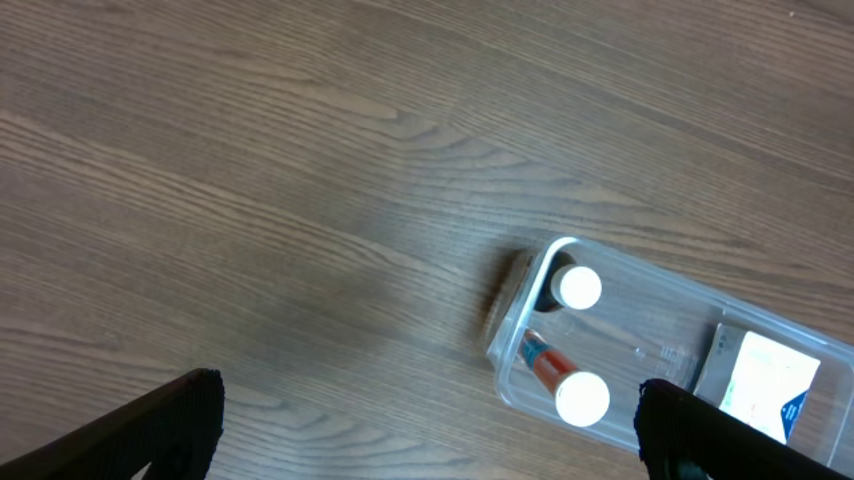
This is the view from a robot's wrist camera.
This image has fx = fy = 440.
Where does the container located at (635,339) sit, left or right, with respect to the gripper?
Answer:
Right.
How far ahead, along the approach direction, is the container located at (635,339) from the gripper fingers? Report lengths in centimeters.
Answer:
~26.5 cm.
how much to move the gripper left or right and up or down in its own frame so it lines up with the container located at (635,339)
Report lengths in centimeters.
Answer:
Right by 20.1 cm / down by 19.9 cm.
